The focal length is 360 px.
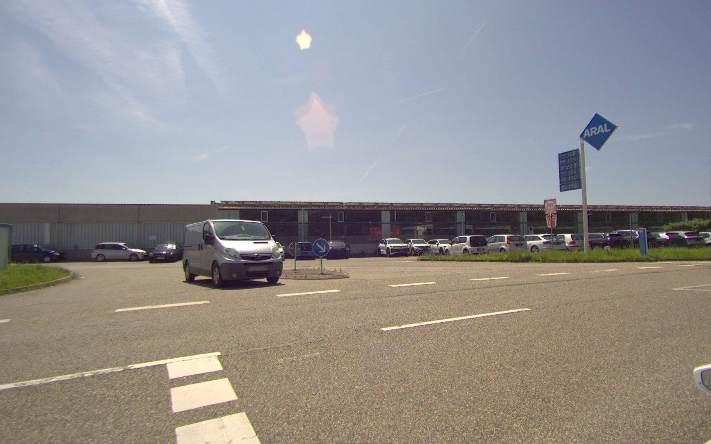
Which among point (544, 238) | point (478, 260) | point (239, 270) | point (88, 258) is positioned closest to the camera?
point (239, 270)

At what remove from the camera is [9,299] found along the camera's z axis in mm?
8205

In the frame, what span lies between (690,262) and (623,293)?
11.8 m

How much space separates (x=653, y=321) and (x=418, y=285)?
4788 millimetres

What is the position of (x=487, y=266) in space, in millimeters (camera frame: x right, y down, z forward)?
(5674, 1772, 15952)

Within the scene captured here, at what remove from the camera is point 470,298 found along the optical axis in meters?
7.82

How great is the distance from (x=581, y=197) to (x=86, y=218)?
37581 millimetres

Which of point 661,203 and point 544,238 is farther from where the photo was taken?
point 661,203

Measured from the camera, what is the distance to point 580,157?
21494 mm

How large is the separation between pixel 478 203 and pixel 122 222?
116 feet

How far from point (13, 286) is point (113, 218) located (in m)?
24.4

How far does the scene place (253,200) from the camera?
35133mm

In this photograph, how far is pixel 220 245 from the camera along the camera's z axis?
9987mm

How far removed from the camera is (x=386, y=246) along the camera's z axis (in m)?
31.8

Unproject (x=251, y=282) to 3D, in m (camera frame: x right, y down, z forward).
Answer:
(-3.14, 1.63, 10.70)

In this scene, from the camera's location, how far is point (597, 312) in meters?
6.61

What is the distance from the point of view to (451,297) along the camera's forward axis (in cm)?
771

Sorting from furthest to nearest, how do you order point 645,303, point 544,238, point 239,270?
point 544,238
point 239,270
point 645,303

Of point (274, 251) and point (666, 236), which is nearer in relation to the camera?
point (274, 251)

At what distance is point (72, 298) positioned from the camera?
8.41 m

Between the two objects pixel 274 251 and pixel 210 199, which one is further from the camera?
pixel 210 199

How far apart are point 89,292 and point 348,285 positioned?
6.48m

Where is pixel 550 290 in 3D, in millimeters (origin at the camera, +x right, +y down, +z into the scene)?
(4724, 1554, 8980)
